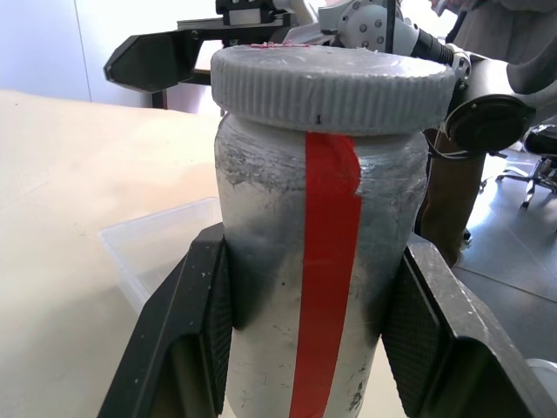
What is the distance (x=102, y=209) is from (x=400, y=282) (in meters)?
0.334

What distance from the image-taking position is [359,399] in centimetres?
9.6

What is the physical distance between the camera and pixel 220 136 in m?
0.070

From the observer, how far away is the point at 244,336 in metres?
0.082

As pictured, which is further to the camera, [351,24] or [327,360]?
[351,24]

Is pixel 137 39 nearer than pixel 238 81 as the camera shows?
No

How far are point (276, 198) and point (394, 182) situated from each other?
22 millimetres

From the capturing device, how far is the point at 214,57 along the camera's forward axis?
65mm

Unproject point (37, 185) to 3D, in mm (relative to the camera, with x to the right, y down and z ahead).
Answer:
(-267, -27, 376)

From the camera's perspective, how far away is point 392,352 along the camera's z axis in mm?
78

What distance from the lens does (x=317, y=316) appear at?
7.1 centimetres

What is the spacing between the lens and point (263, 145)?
0.062m

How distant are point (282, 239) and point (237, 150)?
0.062 ft

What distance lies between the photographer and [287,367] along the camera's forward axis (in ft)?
0.263

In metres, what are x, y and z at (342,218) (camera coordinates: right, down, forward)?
(0.011, 0.001, 0.062)

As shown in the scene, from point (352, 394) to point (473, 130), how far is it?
29.1 cm

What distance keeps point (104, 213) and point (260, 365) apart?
299 mm

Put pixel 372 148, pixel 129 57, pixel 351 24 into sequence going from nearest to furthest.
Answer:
pixel 372 148, pixel 129 57, pixel 351 24

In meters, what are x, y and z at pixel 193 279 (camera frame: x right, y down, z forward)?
(-0.017, 0.014, 0.068)

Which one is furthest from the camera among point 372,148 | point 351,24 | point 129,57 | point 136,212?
point 136,212

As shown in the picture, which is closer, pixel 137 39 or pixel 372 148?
pixel 372 148

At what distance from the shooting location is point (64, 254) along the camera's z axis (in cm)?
27.0
